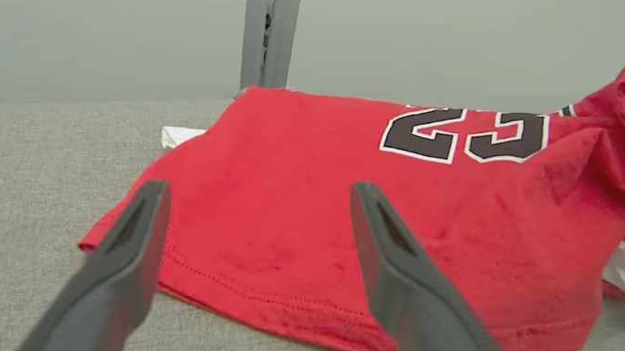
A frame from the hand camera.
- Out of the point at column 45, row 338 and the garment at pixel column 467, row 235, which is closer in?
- the point at column 45, row 338
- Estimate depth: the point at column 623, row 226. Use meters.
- 0.237 meters
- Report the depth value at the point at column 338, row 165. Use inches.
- 10.8 inches
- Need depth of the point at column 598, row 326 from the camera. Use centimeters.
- 24.1 centimeters
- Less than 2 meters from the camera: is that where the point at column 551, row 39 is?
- yes
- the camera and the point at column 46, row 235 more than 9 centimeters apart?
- yes
